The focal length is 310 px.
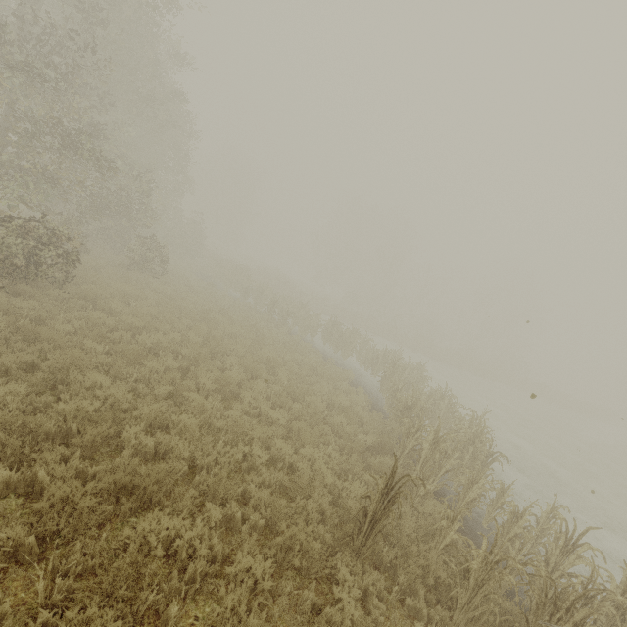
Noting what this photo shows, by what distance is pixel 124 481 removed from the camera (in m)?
4.48

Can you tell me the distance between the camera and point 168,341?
10.1 metres

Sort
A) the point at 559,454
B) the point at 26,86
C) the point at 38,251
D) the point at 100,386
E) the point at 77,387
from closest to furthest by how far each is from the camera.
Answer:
1. the point at 77,387
2. the point at 100,386
3. the point at 38,251
4. the point at 26,86
5. the point at 559,454

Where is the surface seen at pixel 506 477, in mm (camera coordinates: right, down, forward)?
(7172, 6114, 11680)

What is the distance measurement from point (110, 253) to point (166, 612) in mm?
19008

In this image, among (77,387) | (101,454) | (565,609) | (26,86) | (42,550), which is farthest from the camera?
(26,86)

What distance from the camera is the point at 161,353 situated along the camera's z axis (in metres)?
9.34

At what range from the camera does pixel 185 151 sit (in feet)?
75.3

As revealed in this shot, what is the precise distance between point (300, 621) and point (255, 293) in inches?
829

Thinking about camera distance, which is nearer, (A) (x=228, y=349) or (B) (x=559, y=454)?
(A) (x=228, y=349)

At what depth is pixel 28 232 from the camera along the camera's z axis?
9203 millimetres

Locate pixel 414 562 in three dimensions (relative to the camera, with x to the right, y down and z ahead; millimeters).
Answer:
(1770, 4352, 5473)

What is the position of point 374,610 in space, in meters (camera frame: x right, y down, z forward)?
(0.86, 4.17, 4.40)

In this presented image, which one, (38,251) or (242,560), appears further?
(38,251)

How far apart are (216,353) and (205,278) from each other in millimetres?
16316

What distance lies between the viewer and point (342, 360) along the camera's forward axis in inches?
721

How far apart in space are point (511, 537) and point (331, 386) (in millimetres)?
6755

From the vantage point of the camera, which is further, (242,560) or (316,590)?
(316,590)

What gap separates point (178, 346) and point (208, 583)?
7.24 metres

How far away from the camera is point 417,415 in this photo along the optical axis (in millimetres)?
10500

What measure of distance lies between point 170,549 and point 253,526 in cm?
147

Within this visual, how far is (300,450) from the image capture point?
7.11 m
